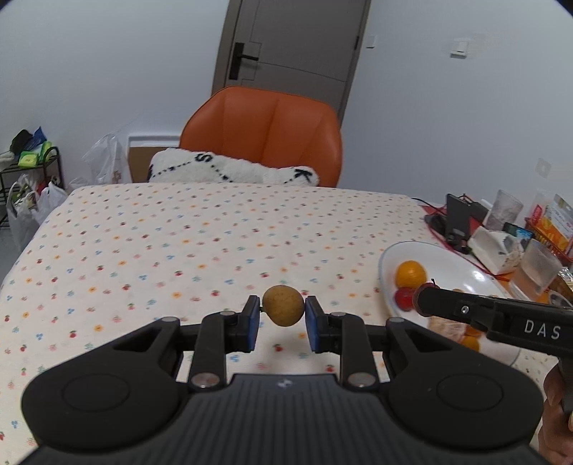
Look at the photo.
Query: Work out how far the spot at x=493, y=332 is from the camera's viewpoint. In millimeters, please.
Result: 96 millimeters.
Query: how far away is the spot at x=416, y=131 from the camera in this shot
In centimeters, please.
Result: 108.6 centimeters.
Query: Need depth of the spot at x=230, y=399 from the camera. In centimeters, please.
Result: 5.2 centimeters.
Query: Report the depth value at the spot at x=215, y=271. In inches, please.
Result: 10.4 inches.
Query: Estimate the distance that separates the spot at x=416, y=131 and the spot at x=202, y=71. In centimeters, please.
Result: 119.9 centimeters.
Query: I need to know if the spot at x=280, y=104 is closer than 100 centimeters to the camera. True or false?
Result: True.
